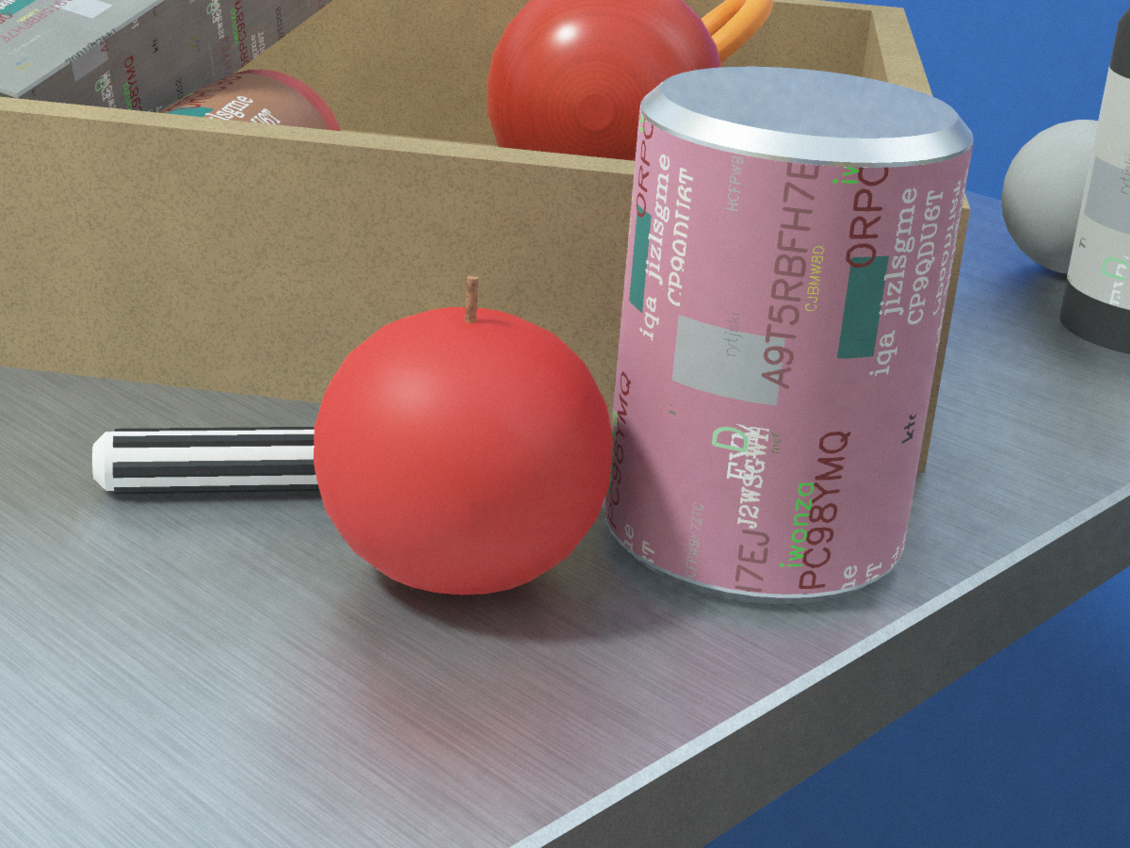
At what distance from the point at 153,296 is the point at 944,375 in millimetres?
242

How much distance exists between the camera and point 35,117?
1.495 feet

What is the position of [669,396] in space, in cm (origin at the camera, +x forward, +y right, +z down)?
(37.8, 2.3, -0.6)

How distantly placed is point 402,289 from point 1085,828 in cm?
84.2

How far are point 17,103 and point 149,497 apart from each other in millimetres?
124

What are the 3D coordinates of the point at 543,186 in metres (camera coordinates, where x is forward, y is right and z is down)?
(0.445, -0.006, -0.062)

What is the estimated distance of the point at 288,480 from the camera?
42.1 cm

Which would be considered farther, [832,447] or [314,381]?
[314,381]

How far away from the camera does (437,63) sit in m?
0.727

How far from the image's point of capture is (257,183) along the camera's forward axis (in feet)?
1.493

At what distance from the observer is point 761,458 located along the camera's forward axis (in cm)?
37.3

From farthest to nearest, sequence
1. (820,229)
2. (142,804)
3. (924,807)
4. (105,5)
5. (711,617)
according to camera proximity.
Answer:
(924,807)
(105,5)
(711,617)
(820,229)
(142,804)

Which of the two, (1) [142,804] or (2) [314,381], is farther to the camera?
(2) [314,381]

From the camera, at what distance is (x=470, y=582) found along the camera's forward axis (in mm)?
366

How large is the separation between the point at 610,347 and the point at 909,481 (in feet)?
0.330

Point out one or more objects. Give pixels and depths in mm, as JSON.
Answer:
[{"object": "can", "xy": [781, 327], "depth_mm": 360}]

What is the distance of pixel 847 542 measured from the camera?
0.385 m

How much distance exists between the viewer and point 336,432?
36.2 cm
